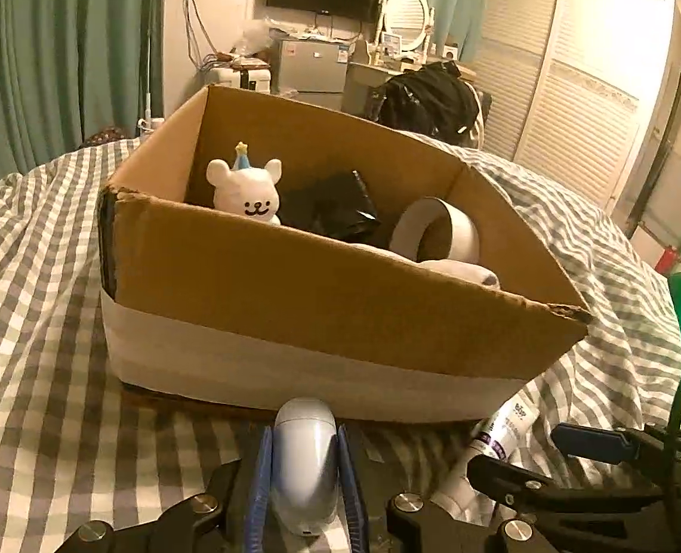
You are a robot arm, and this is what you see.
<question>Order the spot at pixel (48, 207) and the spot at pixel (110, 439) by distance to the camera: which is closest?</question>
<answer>the spot at pixel (110, 439)</answer>
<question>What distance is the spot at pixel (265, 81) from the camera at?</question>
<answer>163.7cm</answer>
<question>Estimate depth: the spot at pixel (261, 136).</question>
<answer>25.3cm</answer>
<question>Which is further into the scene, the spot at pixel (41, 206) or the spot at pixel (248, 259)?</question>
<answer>the spot at pixel (41, 206)</answer>
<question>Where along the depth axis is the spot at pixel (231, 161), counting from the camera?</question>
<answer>25.8cm</answer>
